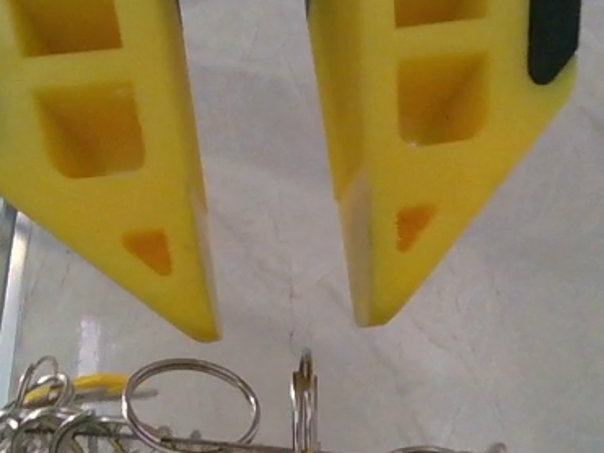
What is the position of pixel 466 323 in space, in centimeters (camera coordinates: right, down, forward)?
(8.6, 5.1, 33.5)

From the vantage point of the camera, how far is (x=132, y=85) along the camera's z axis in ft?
0.234

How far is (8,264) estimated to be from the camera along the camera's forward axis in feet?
1.194

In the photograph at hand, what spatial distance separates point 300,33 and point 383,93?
392 millimetres

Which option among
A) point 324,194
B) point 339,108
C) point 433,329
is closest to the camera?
point 339,108

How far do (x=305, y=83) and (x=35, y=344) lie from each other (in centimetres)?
23.1

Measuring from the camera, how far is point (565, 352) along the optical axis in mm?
325

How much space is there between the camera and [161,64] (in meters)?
0.071

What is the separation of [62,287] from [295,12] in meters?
0.249

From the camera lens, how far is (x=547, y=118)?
0.077m

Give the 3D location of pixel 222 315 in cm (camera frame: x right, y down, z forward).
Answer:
(-4.3, 4.8, 34.3)

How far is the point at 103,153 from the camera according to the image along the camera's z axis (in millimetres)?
82

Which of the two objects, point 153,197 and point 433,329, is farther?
point 433,329

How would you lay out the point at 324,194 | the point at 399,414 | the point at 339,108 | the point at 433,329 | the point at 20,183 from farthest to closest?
the point at 324,194, the point at 433,329, the point at 399,414, the point at 339,108, the point at 20,183

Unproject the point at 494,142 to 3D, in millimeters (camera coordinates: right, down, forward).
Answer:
(23, -10, 77)

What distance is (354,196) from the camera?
87mm

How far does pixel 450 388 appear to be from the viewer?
31.8 cm

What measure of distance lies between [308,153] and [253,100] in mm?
57

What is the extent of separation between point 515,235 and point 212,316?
0.311 m

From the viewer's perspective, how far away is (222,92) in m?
0.424

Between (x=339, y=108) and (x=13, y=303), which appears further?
(x=13, y=303)

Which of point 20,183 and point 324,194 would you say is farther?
point 324,194

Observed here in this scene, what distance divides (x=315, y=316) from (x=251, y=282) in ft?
0.133
